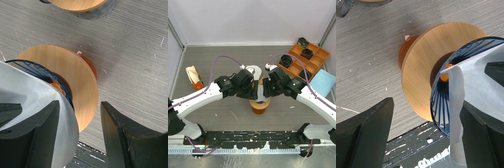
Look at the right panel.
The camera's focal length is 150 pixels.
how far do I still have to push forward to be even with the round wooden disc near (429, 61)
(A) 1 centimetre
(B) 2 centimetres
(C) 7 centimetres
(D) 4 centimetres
D
